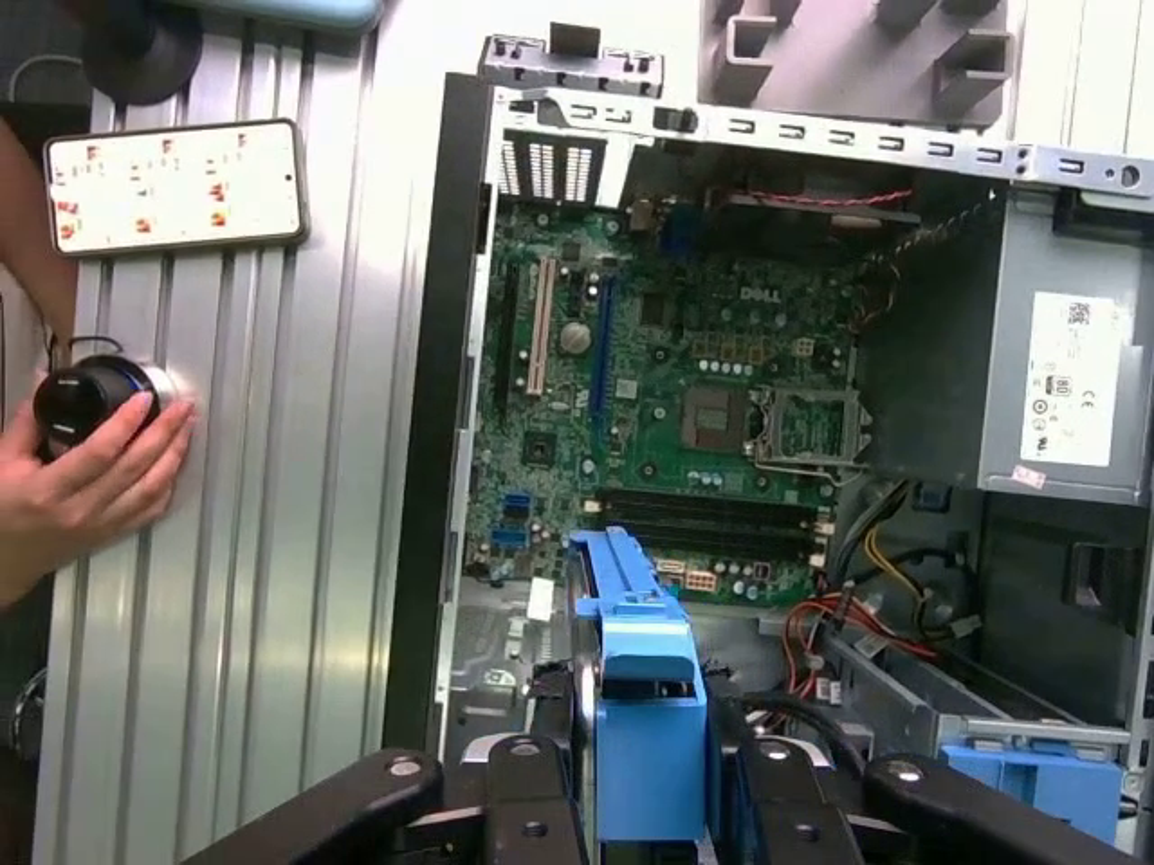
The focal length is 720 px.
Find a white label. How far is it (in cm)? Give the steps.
Position in the image: (1077, 379)
Edge pixels: (1066, 464), (1083, 295)
Apparent span = √((1083 − 1066)² + (464 − 295)²) = 170 px
True span ≈ 7.8 cm
Distance = focal length × true span / apparent span = 720 × 7.8 / 170 = 33.0 cm
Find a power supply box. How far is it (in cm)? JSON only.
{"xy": [1064, 244], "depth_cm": 32.4}
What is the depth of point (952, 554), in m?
0.474
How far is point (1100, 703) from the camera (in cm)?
35.7
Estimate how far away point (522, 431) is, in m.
0.458
